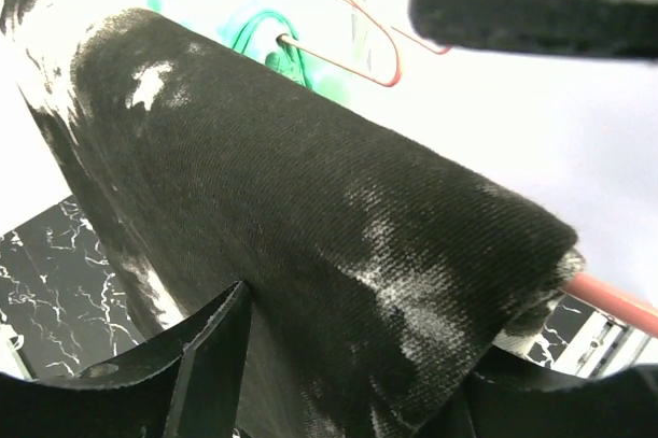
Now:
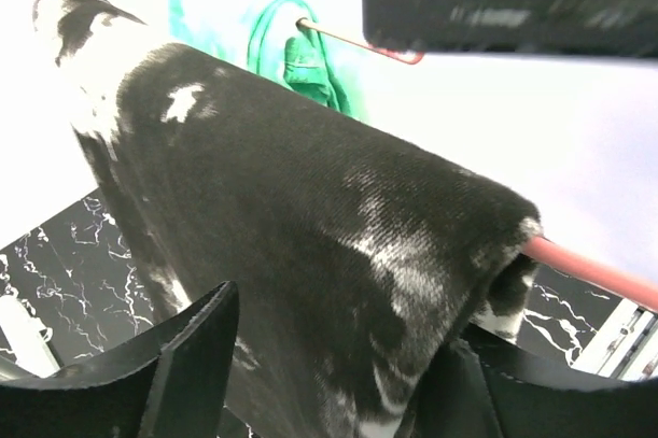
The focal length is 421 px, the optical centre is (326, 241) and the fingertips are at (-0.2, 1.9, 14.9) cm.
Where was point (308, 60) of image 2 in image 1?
[288, 74]
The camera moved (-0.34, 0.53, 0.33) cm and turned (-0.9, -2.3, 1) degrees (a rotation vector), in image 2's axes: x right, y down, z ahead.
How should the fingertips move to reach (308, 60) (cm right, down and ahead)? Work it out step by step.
Match in image 1: (288, 74)
Lens distortion: small
Without the rotation = (288, 74) rotated by (0.9, 2.3, -1) degrees = (302, 67)
Shift in y = 67 - 60 = 7 px, too small to triangulate
Estimated depth ≈ 31.8 cm
Right of the camera = (x - centre x) · depth / focal length = (308 - 326) · 31.8 / 421 = -1.4 cm
Down from the camera = (y - centre y) · depth / focal length = (60 - 241) · 31.8 / 421 = -13.7 cm
Offset = (right, down, depth) - fingertips = (-1.4, -13.7, 31.8) - (-0.2, 1.9, 14.9) = (-1.2, -15.6, 16.9) cm
Between the fingers? no
